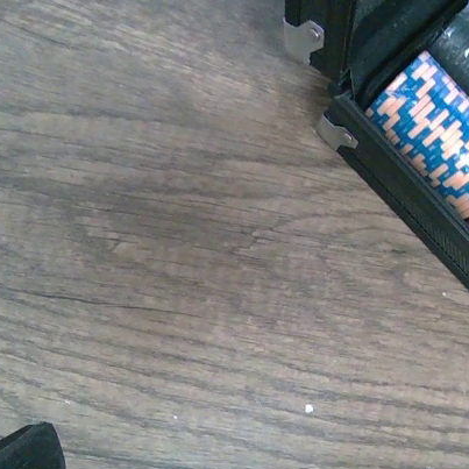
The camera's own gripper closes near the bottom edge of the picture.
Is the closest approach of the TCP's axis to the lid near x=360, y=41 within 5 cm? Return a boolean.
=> False
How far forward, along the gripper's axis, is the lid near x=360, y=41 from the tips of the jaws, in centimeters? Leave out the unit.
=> 14.1
